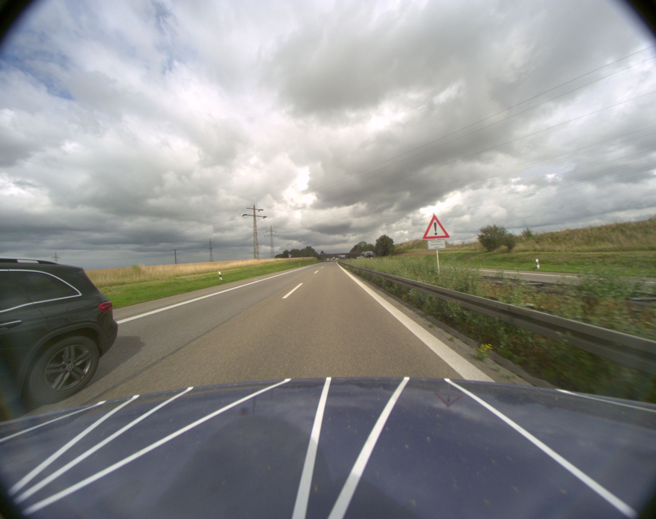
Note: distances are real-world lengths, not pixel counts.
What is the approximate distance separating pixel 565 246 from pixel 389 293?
2587cm

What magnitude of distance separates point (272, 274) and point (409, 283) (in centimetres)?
2224

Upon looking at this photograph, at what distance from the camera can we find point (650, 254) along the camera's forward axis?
1483cm

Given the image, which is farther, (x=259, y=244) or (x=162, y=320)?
(x=259, y=244)

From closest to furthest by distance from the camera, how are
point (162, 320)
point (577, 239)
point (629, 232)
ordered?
point (162, 320), point (629, 232), point (577, 239)

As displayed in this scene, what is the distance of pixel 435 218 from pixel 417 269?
3.42 m

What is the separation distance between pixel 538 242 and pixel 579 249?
10689mm

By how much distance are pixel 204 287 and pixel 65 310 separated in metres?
13.5

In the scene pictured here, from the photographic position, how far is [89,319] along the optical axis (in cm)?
307

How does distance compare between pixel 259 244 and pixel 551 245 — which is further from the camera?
pixel 259 244

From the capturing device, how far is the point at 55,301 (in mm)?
2820

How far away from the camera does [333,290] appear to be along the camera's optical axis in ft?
39.7

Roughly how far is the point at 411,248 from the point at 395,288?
64254 millimetres

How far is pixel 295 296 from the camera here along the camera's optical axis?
1062 centimetres

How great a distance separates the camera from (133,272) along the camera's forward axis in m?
20.5

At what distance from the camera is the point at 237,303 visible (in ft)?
30.5

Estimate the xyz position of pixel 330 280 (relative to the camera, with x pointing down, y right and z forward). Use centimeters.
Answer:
(142, 6, 1793)

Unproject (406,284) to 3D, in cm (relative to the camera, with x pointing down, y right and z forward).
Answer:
(77, 267, 797)

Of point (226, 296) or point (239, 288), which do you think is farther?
point (239, 288)

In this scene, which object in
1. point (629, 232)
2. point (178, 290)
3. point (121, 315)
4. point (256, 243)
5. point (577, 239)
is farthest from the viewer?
point (256, 243)

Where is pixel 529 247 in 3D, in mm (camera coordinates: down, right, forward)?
(-1670, 23374, 26900)

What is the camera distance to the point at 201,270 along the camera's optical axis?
24413 millimetres

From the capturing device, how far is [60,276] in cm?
305
